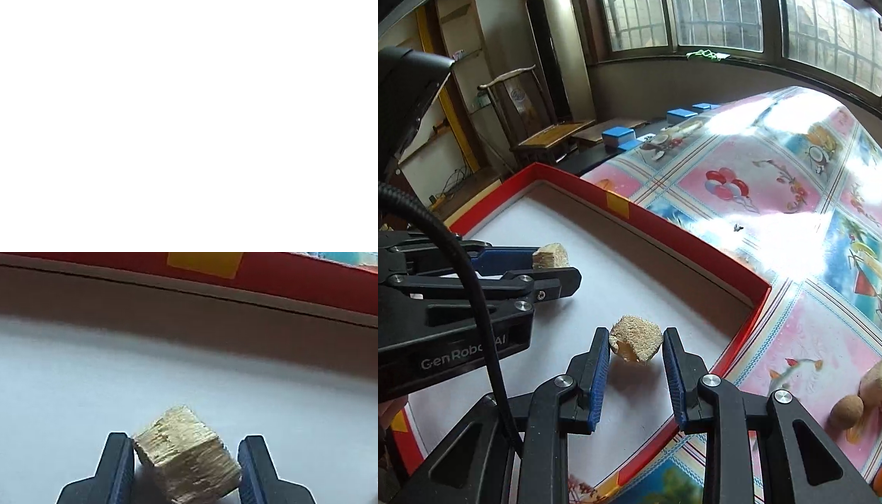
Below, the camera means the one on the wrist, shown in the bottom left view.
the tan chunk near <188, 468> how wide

Around 2.1 centimeters, I'd say.

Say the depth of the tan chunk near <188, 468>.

10.8 centimeters.

